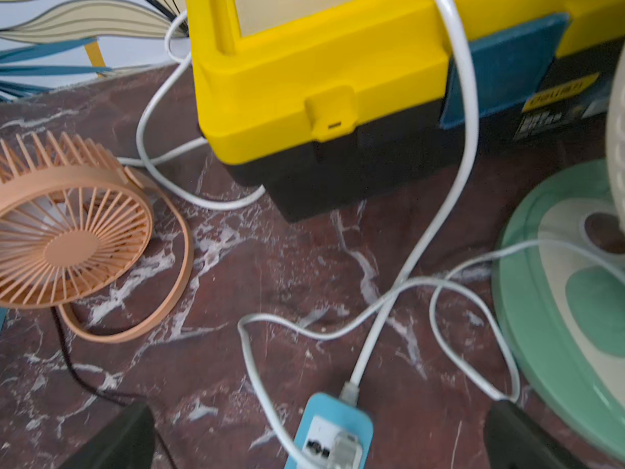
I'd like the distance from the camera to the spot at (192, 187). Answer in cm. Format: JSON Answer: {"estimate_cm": 38.1}
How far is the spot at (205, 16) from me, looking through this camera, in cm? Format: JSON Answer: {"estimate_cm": 19.4}
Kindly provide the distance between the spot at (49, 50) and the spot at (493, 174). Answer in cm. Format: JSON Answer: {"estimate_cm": 57.7}
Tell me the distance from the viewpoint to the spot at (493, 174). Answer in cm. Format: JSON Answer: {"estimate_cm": 32.0}
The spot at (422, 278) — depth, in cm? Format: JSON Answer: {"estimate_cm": 27.6}
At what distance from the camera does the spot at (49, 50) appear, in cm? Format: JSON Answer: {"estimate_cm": 46.7}
